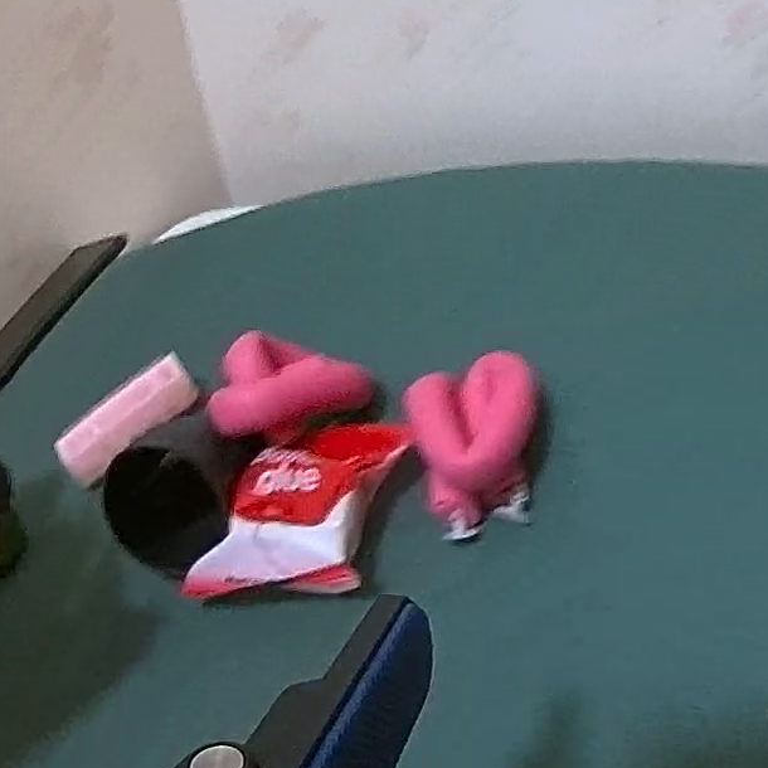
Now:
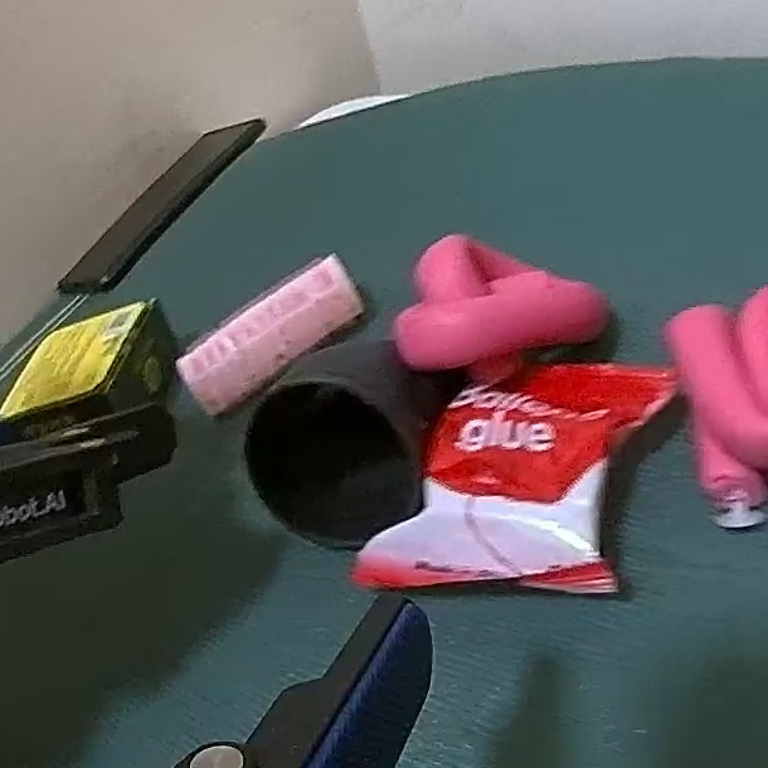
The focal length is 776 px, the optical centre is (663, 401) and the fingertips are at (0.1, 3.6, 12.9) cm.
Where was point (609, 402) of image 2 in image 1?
[364, 451]
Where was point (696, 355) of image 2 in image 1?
[424, 411]
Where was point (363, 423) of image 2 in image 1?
[188, 479]
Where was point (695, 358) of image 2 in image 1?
[423, 413]
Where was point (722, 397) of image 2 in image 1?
[440, 441]
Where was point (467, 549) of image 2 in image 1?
[258, 564]
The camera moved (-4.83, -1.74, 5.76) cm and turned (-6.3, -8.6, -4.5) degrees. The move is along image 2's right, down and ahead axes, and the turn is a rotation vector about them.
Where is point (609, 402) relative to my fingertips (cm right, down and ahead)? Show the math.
Match in image 1: (364, 451)
Lens distortion: too large to triangulate
Depth by eye: about 20.0 cm
Right of the camera = (x - centre x) * depth / focal length = (609 - 663) * 20.0 / 776 = -1.4 cm
Down from the camera = (y - centre y) * depth / focal length = (402 - 401) * 20.0 / 776 = 0.0 cm
From the fingertips = (right, down, depth) - fingertips = (-1.4, 0.0, 20.0) - (0.1, 3.6, 12.9) = (-1.5, -3.6, 7.1) cm
Would closing now pinch that exact spot? no
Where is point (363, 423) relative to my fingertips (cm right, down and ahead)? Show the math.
Match in image 1: (188, 479)
Lens distortion: too large to triangulate
Depth by eye: about 21.6 cm
Right of the camera: about -8.8 cm
Down from the camera: about 0.6 cm
From the fingertips = (right, down, depth) - fingertips = (-8.8, 0.6, 21.6) - (0.1, 3.6, 12.9) = (-8.9, -3.0, 8.7) cm
Would closing now pinch that exact spot? no
